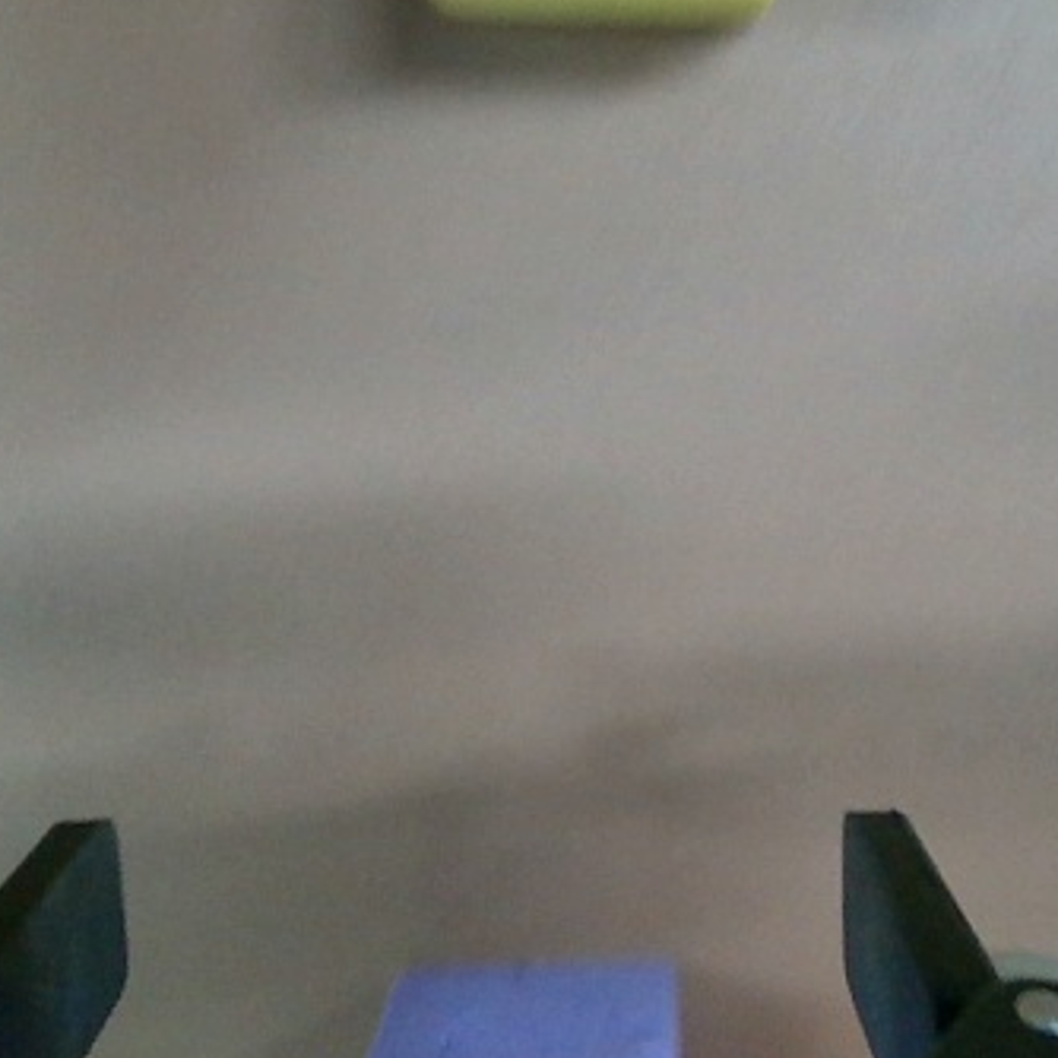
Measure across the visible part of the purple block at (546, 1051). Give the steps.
True span ≈ 5.6 cm
Opposite edges: (369, 1051), (679, 1051)
Span in pixels = 679 - 369 = 310 px
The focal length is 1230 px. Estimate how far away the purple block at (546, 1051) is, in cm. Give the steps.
Depth = focal length · true span / span in pixels = 1230 · 5.6 / 310 = 22.2 cm
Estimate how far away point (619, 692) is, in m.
0.244
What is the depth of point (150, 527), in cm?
24.8
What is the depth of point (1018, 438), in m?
0.232
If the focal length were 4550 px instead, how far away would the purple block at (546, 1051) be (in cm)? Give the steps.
Depth = focal length · true span / span in pixels = 4550 · 5.6 / 310 = 82.2 cm
